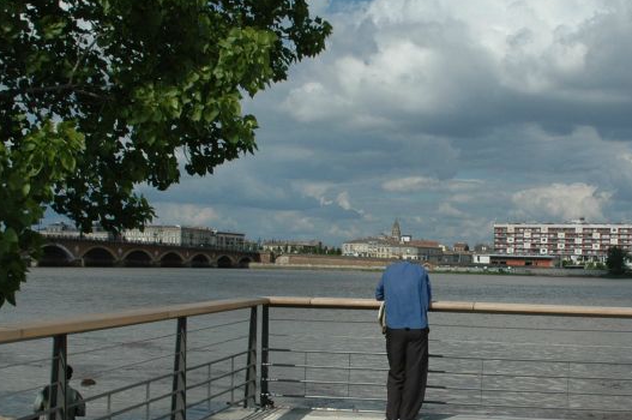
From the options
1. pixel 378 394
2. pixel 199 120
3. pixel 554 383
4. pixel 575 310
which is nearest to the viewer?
pixel 199 120

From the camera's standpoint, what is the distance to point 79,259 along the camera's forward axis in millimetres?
70177

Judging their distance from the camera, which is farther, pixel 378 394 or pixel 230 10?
pixel 378 394

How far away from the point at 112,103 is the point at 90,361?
56.1 ft

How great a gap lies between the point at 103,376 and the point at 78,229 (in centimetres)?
1207

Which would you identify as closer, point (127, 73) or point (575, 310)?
point (127, 73)

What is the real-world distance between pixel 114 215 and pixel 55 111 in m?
0.92

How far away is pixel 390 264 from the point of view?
7.07 metres

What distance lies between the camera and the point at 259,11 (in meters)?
6.77

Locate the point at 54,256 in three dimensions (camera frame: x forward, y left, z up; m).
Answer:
(73.34, 21.10, -3.90)

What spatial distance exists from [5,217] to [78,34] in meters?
1.89

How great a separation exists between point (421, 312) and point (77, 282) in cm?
7099

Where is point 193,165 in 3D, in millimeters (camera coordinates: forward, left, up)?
(6405, 869, 317)

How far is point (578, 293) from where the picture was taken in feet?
221

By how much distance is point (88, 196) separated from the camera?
255 inches

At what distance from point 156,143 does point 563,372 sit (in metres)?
17.0

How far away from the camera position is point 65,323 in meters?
4.16

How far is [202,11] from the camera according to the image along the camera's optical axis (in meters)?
5.66

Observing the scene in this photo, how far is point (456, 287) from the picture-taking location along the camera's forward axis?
70375 millimetres

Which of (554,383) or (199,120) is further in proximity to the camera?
(554,383)

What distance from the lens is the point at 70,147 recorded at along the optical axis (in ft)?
15.8

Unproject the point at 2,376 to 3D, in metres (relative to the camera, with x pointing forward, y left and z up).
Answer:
(19.51, 6.74, -3.65)

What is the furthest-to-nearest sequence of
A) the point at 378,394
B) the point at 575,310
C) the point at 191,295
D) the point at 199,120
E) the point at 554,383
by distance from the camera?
1. the point at 191,295
2. the point at 554,383
3. the point at 378,394
4. the point at 575,310
5. the point at 199,120
